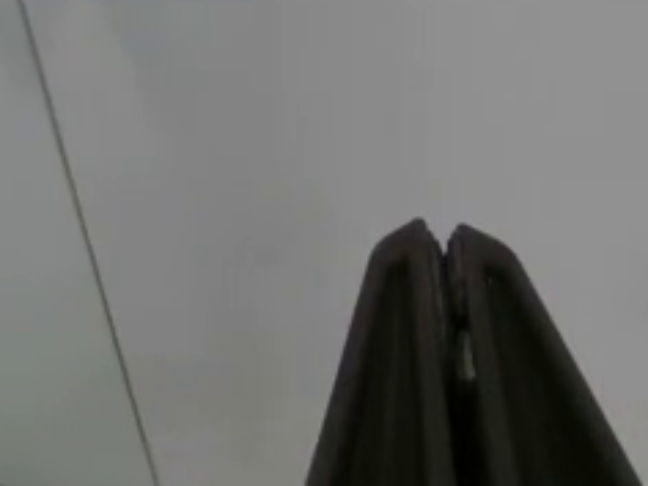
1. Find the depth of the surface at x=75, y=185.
Its depth is about 56.8cm.
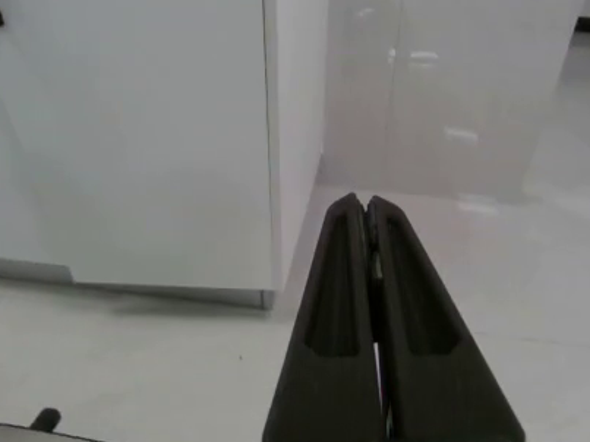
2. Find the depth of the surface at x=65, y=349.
Its depth is about 94.3cm.
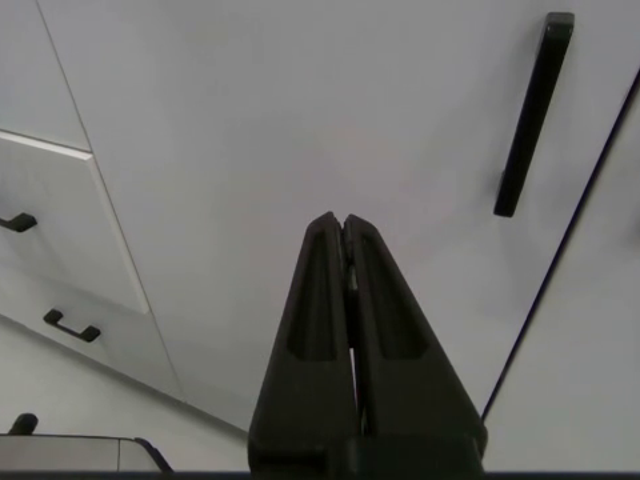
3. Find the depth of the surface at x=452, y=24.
Its depth is about 21.4cm.
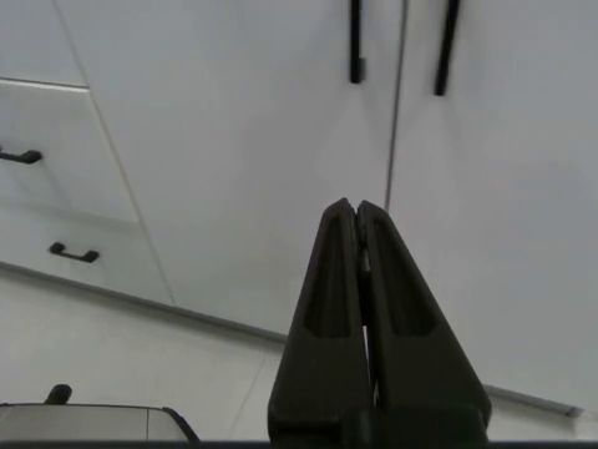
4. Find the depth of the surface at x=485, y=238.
Its depth is about 47.4cm.
